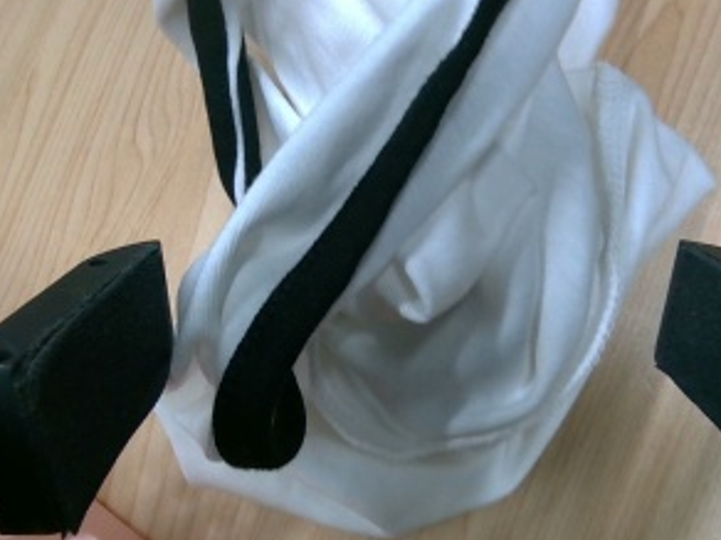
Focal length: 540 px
Out of the point at [90, 131] and the point at [596, 405], closest to the camera is the point at [596, 405].
The point at [50, 252] sits two hundred nine millimetres from the camera.
Along the camera's viewing axis, the point at [144, 400] is eighty-five millimetres out.
From the camera's viewpoint, the farther of the point at [519, 299] and the point at [292, 479] is the point at [292, 479].
The distance separating the point at [50, 252] and the point at [682, 205] is roughly two hundred fifteen millimetres.
Looking through the camera, the point at [682, 205] is about one hundred twenty-nine millimetres away.
